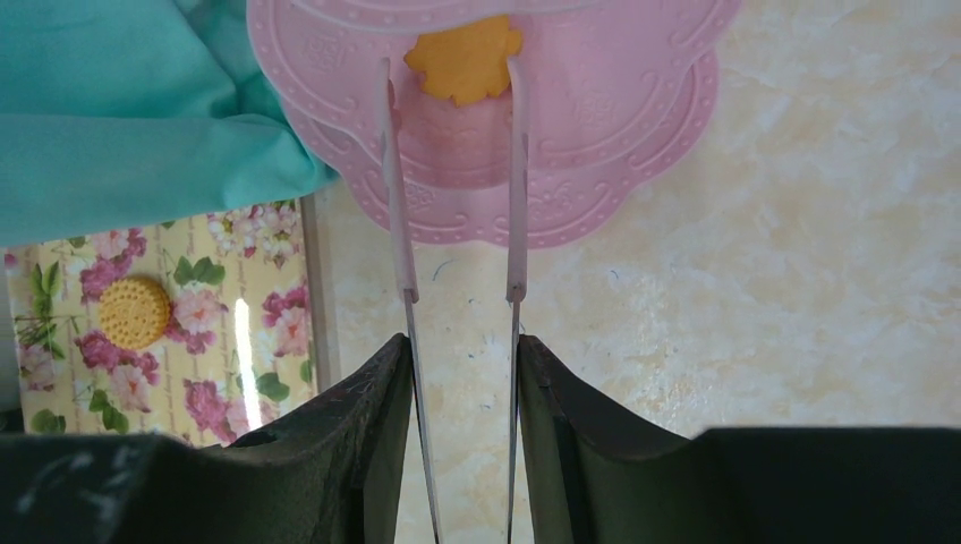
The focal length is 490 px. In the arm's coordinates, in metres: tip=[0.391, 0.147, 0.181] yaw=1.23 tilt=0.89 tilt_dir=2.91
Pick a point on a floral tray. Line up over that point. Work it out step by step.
Floral tray: pixel (198, 388)
Spot straight below the gripper: (505, 310)
Gap right in the picture ≈ -0.209 m
Gap up in the picture ≈ -0.055 m
Picture right, in the arm's axes = (cos(yaw), sin(yaw)) = (cos(1.23), sin(1.23)) = (0.334, 0.942)
Picture up, in the arm's axes = (-sin(yaw), cos(yaw)) = (-0.942, 0.334)
Move = gap right × picture right + gap up × picture up = -0.209 × (0.334, 0.942) + (-0.055) × (-0.942, 0.334) = (-0.018, -0.215) m
New position = tip + move = (0.391, 0.147) + (-0.018, -0.215) = (0.373, -0.068) m
Length of the move = √((-0.018)² + (-0.215)²) = 0.216 m
Lined up to begin with (within 0.02 m)? 0.216 ≥ 0.02, so no
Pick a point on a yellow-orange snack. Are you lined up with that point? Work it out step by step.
Yellow-orange snack: pixel (458, 56)
Spot straight below the gripper: (505, 310)
Gap right in the picture ≈ -0.008 m
Gap up in the picture ≈ 0.101 m
Picture right, in the arm's axes = (cos(yaw), sin(yaw)) = (cos(1.23), sin(1.23)) = (0.334, 0.942)
Picture up, in the arm's axes = (-sin(yaw), cos(yaw)) = (-0.942, 0.334)
Move = gap right × picture right + gap up × picture up = -0.008 × (0.334, 0.942) + 0.101 × (-0.942, 0.334) = (-0.098, 0.026) m
New position = tip + move = (0.391, 0.147) + (-0.098, 0.026) = (0.293, 0.173) m
Length of the move = √((-0.098)² + 0.026²) = 0.101 m
Lined up (within 0.02 m)? 0.101 ≥ 0.02, so no
